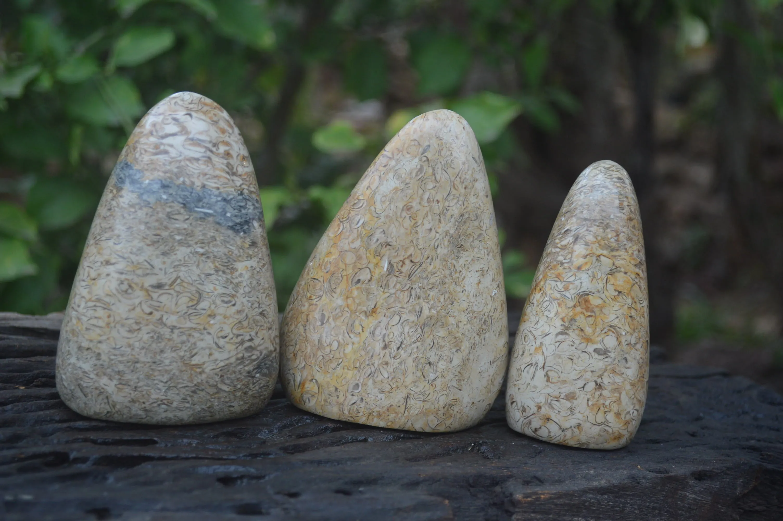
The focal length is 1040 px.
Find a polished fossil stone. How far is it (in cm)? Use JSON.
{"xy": [174, 280], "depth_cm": 40.2}
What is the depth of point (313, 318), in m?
0.436
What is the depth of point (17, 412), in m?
0.411
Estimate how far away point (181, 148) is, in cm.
40.4
